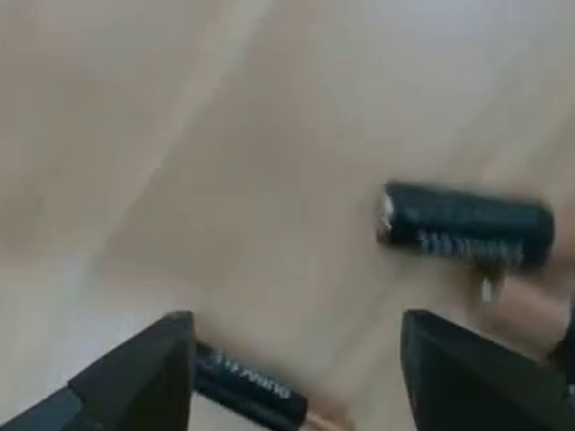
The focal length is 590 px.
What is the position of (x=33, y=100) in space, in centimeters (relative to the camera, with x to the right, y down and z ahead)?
(-5.3, -2.4, 12.0)

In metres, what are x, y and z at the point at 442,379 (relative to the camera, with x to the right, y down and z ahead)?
(0.023, 0.025, 0.089)

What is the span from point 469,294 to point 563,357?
0.024 meters

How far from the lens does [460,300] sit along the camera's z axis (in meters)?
0.136

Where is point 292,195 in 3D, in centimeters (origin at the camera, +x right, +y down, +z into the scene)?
(0.1, -0.4, 12.8)

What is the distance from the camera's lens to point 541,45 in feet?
0.411

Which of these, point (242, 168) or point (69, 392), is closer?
point (69, 392)

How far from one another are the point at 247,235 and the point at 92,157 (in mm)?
37

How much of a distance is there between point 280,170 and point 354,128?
0.71 inches

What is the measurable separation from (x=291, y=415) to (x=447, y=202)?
5.7cm

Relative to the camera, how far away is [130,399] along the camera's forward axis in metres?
0.067

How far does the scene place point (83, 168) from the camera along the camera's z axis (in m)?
0.124

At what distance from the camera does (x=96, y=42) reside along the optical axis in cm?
11.8

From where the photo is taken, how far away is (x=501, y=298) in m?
0.130

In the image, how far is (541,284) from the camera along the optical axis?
136 millimetres

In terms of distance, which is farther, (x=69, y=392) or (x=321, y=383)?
(x=321, y=383)

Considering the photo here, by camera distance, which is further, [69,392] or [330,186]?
[330,186]

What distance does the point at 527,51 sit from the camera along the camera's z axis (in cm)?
12.5

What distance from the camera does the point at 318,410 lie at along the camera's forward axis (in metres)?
0.141

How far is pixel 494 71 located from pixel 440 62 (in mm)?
12

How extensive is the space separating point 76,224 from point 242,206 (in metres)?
0.037
